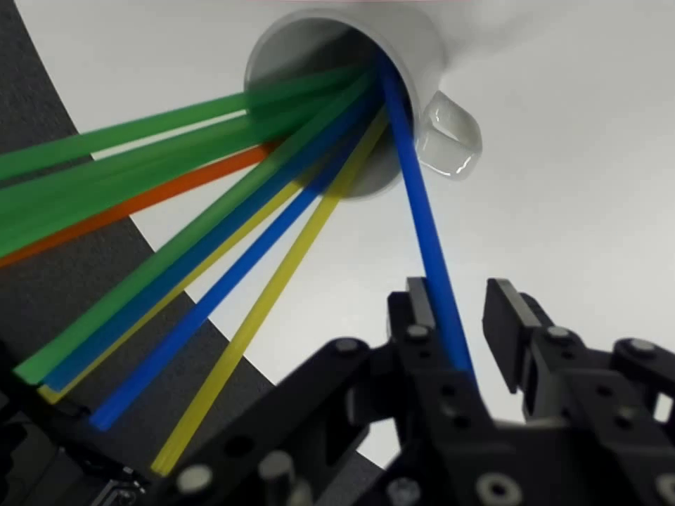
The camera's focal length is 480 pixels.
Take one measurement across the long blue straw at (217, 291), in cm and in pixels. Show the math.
True span ~ 18.0 cm
Edges: (95, 426), (360, 136)
Span in the image = sqrt((360 - 95)**2 + (426 - 136)**2) = 393 px
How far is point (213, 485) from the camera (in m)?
0.080
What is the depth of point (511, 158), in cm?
31.5
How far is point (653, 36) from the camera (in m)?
0.251
